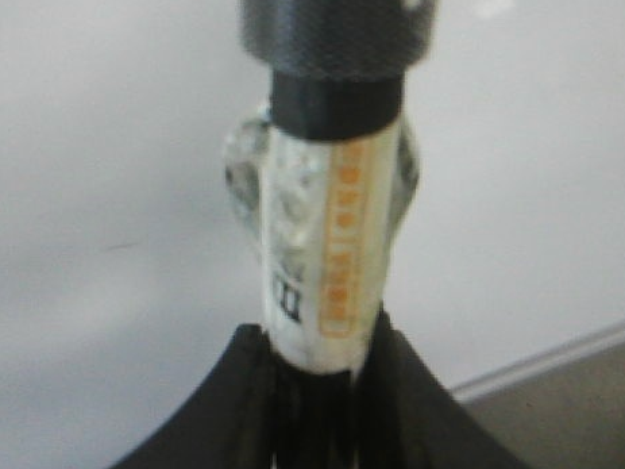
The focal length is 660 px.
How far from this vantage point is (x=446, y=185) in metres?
0.198

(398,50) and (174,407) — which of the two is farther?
(174,407)

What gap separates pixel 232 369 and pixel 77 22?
8.4cm

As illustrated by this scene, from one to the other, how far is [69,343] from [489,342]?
16.1 centimetres

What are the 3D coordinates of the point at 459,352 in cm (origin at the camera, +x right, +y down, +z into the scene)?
(6.0, 4.8, 27.2)

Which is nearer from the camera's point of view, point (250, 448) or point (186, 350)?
point (250, 448)

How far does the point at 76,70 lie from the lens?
14.6 centimetres

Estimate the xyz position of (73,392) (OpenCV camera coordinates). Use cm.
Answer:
(-8.1, 5.4, 22.9)

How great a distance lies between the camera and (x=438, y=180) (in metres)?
0.196

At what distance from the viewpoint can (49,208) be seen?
6.75 inches

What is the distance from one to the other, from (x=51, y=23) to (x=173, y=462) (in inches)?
3.98

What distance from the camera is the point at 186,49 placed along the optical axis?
5.82 inches

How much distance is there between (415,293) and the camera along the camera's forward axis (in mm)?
235

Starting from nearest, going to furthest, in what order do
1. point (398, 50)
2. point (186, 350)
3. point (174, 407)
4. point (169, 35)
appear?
point (398, 50)
point (169, 35)
point (186, 350)
point (174, 407)

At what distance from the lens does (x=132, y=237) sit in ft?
0.606

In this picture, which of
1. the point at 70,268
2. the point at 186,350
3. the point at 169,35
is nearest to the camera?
the point at 169,35

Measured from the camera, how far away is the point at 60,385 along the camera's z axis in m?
0.224

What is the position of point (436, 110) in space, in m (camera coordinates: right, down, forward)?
(0.033, -0.033, 0.176)

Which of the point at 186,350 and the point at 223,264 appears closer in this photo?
the point at 223,264

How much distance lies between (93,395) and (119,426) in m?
0.024

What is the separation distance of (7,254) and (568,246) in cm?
18.1

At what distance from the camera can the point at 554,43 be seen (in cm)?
16.8
